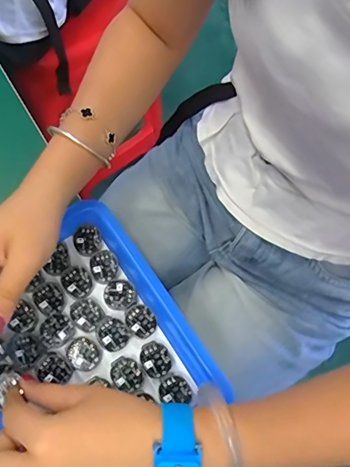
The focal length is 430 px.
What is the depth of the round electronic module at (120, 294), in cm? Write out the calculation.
Opposite edges: (103, 294), (137, 294)
Actual span ~ 2.9 cm
Span in the image = 137 - 103 = 34 px
Depth = focal length * actual span / span in the image = 430 * 2.9 / 34 = 36.7 cm
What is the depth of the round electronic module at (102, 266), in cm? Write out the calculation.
Opposite edges: (104, 249), (104, 283)
Actual span ~ 3.0 cm
Span in the image = 283 - 249 = 34 px
Depth = focal length * actual span / span in the image = 430 * 3.0 / 34 = 37.9 cm
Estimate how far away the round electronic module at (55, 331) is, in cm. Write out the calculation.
Opposite edges: (42, 342), (69, 320)
Actual span ~ 2.9 cm
Span in the image = sqrt((69 - 42)**2 + (342 - 320)**2) = 35 px
Depth = focal length * actual span / span in the image = 430 * 2.9 / 35 = 35.6 cm
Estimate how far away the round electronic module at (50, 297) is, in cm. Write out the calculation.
Opposite edges: (48, 282), (48, 316)
Actual span ~ 2.9 cm
Span in the image = 316 - 282 = 34 px
Depth = focal length * actual span / span in the image = 430 * 2.9 / 34 = 36.7 cm
